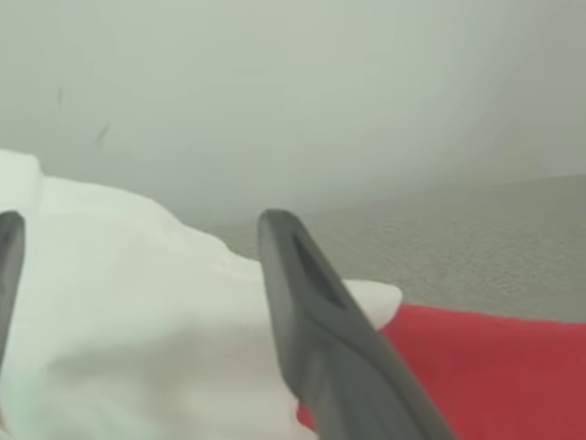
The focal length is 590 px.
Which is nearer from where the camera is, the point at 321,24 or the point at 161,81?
the point at 161,81

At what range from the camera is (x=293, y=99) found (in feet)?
1.686

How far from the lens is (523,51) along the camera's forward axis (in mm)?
639

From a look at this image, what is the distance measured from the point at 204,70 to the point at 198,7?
0.049 metres

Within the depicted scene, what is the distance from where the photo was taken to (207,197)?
51.7 cm

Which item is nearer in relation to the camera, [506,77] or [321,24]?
[321,24]

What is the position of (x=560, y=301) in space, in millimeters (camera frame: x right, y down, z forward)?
(157, 49, 406)

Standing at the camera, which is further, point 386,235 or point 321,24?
point 321,24

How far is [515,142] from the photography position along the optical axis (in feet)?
2.320

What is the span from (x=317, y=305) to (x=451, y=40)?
537 millimetres

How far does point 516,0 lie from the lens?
59.7 cm

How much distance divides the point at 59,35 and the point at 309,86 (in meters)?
0.221

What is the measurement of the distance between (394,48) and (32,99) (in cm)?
31.6

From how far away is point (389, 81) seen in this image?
0.564m

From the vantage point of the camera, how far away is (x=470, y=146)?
0.671 metres

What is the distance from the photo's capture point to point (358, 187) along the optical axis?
612 millimetres

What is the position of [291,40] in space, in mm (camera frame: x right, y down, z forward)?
(-2, -143, 483)
